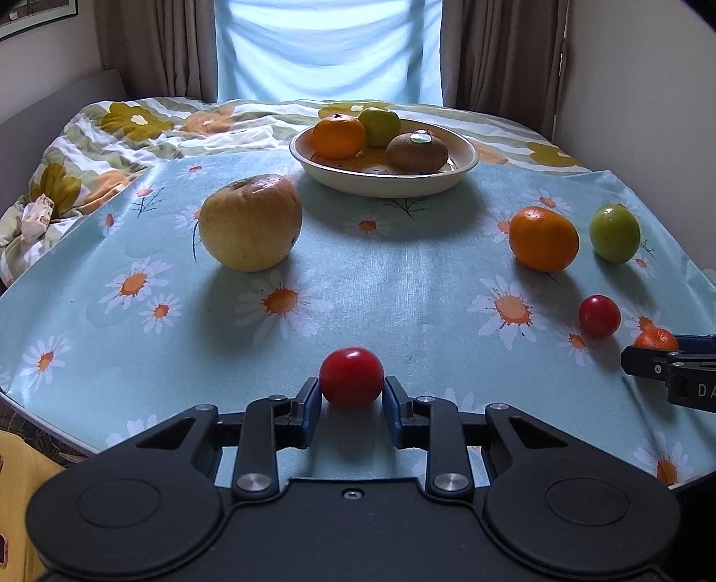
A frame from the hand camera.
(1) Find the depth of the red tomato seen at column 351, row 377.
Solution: The depth is 5.4 in.
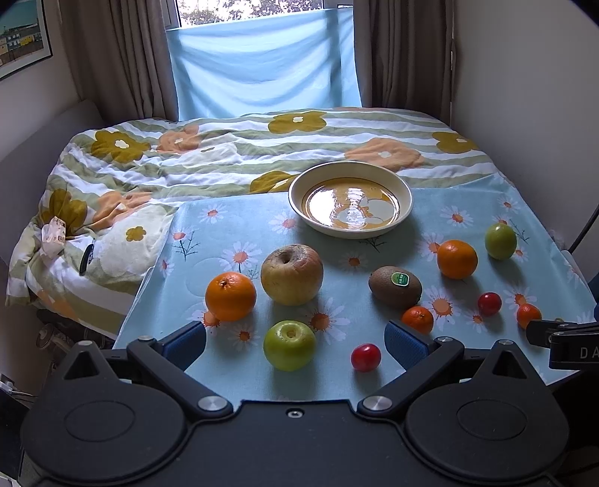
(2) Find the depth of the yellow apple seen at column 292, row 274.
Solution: The depth is 11.6 in.
